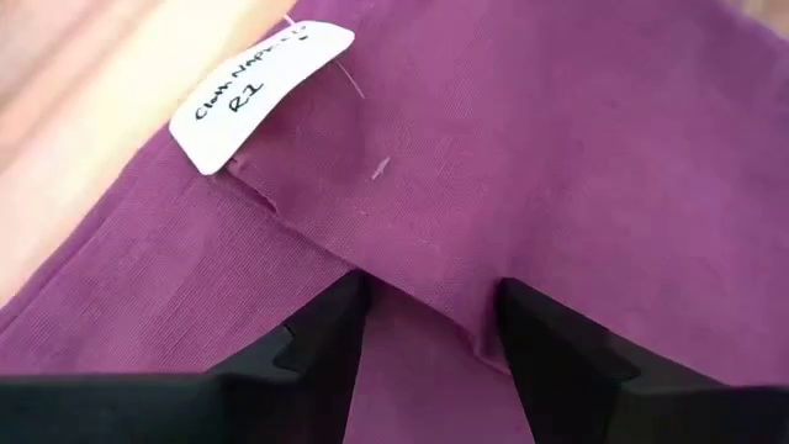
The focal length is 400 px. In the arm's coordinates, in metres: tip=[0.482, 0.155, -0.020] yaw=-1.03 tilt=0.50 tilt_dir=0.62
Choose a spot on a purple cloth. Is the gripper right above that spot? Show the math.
Purple cloth: pixel (573, 121)
Spot straight below the gripper: (435, 291)
Error right in the image: about 0.043 m
Error up in the image: about 0.051 m
Image right, in the arm's axes = (cos(yaw), sin(yaw)) = (cos(-1.03), sin(-1.03)) = (0.515, -0.857)
Image up, in the arm's axes = (-sin(yaw), cos(yaw)) = (0.857, 0.515)
Move = error right * image right + error up * image up = 0.043 * (0.515, -0.857) + 0.051 * (0.857, 0.515) = (0.066, -0.011) m
Target = tip + move = (0.482, 0.155) + (0.066, -0.011) = (0.548, 0.144) m
Length of the move = sqrt(0.066^2 + (-0.011)^2) = 0.067 m
Lined up (within 0.02 m)? 0.067 >= 0.02, so no
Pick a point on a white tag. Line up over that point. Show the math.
White tag: pixel (244, 86)
Spot straight below the gripper: (435, 291)
Error right in the image: about -0.051 m
Error up in the image: about 0.054 m
Image right, in the arm's axes = (cos(yaw), sin(yaw)) = (cos(-1.03), sin(-1.03)) = (0.515, -0.857)
Image up, in the arm's axes = (-sin(yaw), cos(yaw)) = (0.857, 0.515)
Move = error right * image right + error up * image up = -0.051 * (0.515, -0.857) + 0.054 * (0.857, 0.515) = (0.020, 0.072) m
Target = tip + move = (0.482, 0.155) + (0.020, 0.072) = (0.502, 0.227) m
Length of the move = sqrt(0.020^2 + 0.072^2) = 0.075 m
Lined up before the move (within 0.02 m)? 0.075 >= 0.02, so no
